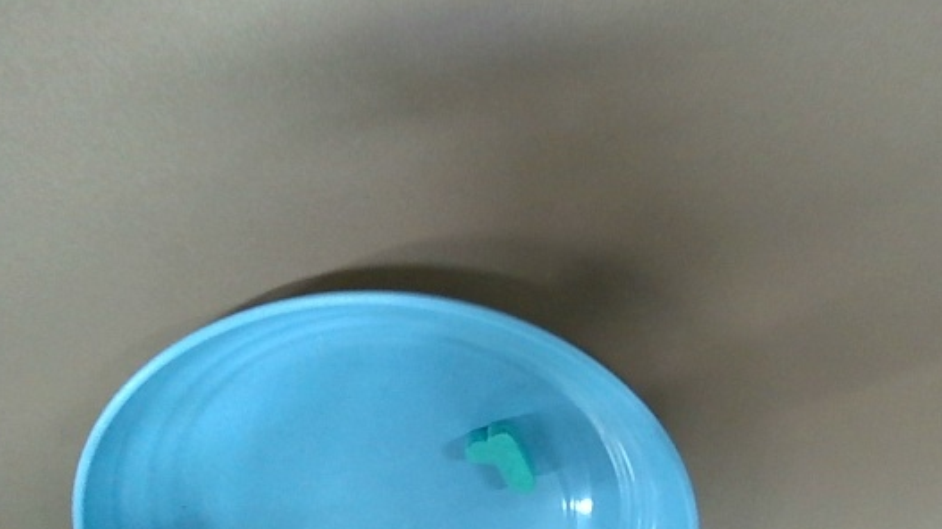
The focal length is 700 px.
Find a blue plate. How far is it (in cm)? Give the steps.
Location: (276, 476)
Opposite edges: (76, 523), (678, 456)
Apparent size = sqrt((678 - 76)^2 + (523 - 456)^2) = 606 px
Actual size ≈ 18.2 cm
Depth = focal length * actual size / apparent size = 700 * 18.2 / 606 = 21.0 cm
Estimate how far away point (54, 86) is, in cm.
17.4
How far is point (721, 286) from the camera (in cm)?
21.0
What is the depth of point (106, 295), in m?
0.20
